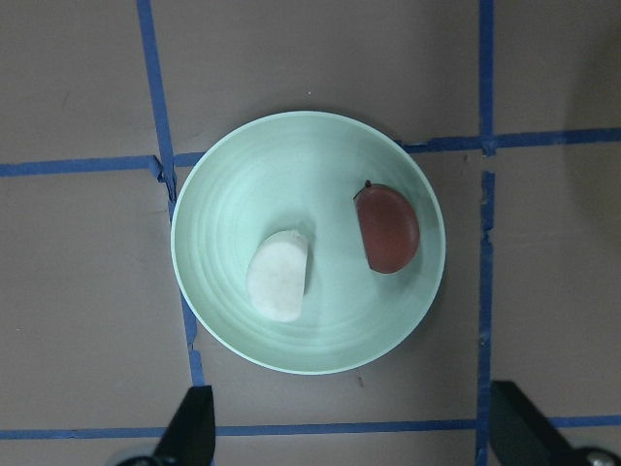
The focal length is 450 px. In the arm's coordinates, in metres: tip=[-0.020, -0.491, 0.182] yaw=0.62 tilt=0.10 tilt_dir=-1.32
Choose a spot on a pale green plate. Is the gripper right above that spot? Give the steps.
Pale green plate: at (289, 170)
Where the gripper would land: (339, 256)
Error right in the image: about -0.037 m
Error up in the image: about 0.069 m
Image right, in the arm's axes = (cos(yaw), sin(yaw)) = (cos(0.62), sin(0.62)) = (0.814, 0.581)
Image up, in the arm's axes = (-sin(yaw), cos(yaw)) = (-0.581, 0.814)
Move = error right * image right + error up * image up = -0.037 * (0.814, 0.581) + 0.069 * (-0.581, 0.814) = (-0.070, 0.035) m
Goal = tip + move = (-0.020, -0.491) + (-0.070, 0.035) = (-0.090, -0.456) m
Length of the move = sqrt((-0.070)^2 + 0.035^2) = 0.078 m
Lined up (within 0.02 m)? 0.078 >= 0.02, so no
